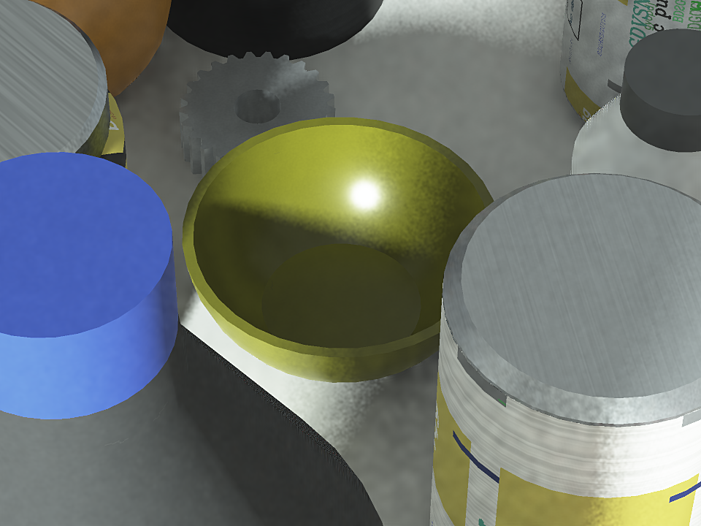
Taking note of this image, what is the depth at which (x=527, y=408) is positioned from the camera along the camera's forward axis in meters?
0.55

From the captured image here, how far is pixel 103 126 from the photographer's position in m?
0.59

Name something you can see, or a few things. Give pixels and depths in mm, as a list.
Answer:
- bowl (331, 245): 711 mm

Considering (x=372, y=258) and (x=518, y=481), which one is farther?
(x=372, y=258)

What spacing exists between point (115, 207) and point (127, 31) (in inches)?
16.10

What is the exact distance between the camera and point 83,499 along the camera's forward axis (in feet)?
1.03

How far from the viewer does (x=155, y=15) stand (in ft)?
2.37

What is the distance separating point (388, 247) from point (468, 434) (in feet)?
0.47

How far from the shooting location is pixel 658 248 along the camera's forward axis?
0.57 metres

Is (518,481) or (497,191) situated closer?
(518,481)

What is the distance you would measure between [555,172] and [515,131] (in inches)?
0.79

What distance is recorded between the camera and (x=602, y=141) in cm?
62.7

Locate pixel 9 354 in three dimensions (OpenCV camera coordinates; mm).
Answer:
(-41, 11, 298)

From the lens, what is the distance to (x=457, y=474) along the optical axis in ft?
1.94

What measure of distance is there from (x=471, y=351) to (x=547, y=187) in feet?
0.17

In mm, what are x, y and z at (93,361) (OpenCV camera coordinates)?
(-31, 12, 300)

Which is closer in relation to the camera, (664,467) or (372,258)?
(664,467)

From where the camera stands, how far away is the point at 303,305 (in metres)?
0.70
